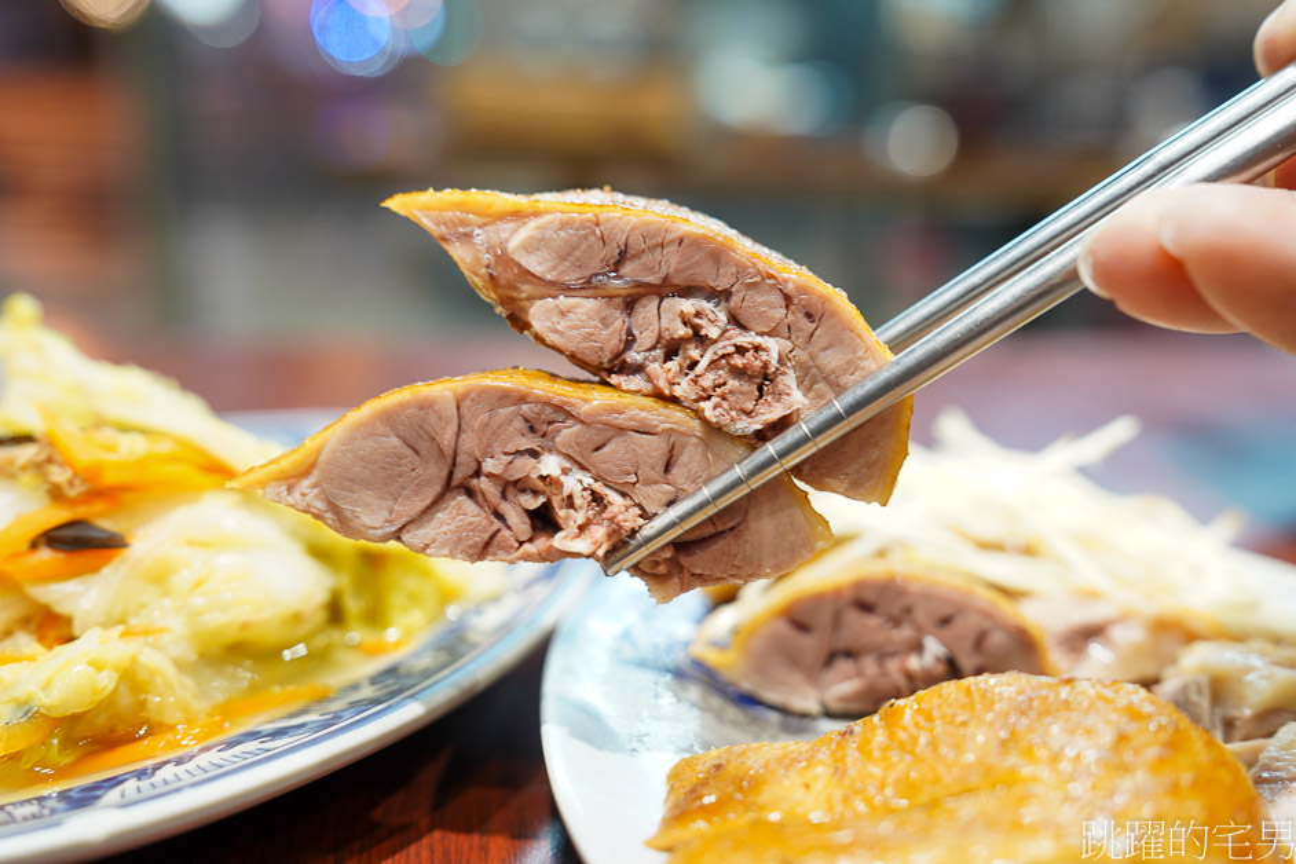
depth to the sliced duck meat @ (537, 479): 5.5 inches.
length estimate for the sliced duck meat @ (537, 479): 3.0 inches.
